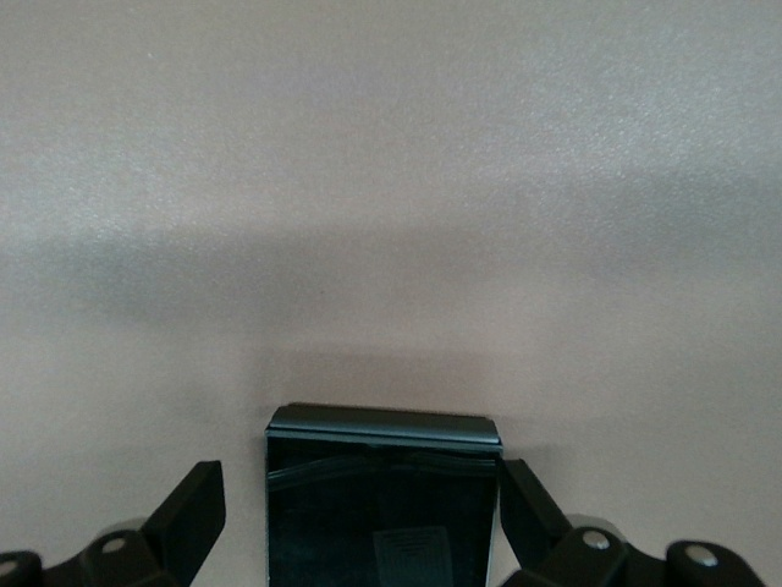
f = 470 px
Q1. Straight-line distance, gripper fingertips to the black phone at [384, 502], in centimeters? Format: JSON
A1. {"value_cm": 2.4}

